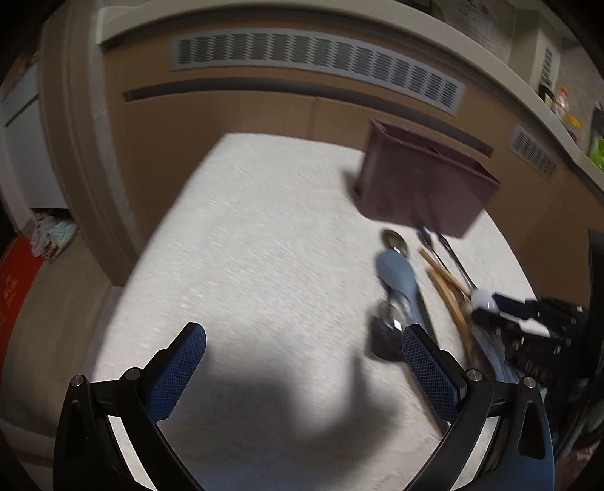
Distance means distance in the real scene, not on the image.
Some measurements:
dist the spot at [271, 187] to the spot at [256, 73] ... 26cm
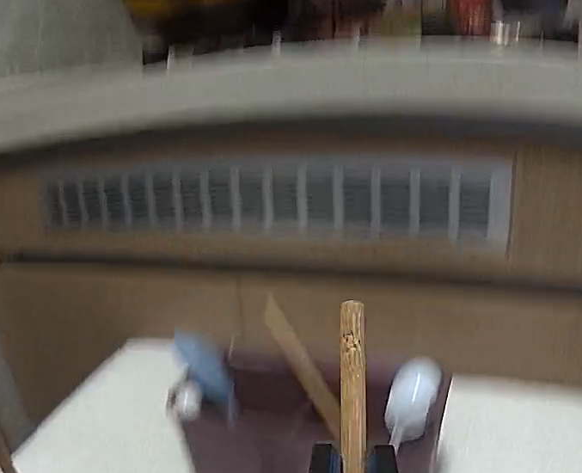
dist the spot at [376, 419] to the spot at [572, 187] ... 27cm
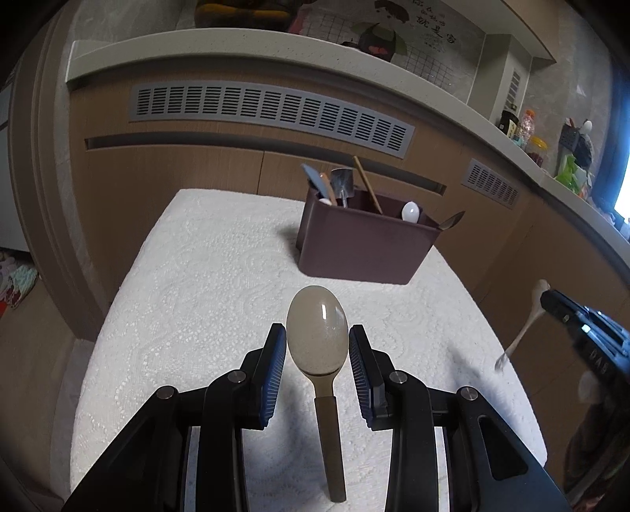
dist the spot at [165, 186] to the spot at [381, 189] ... 48cm
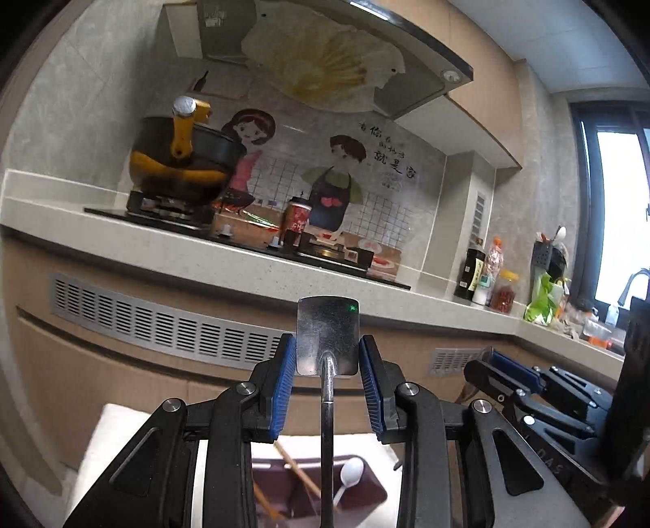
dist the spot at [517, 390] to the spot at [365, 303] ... 29cm
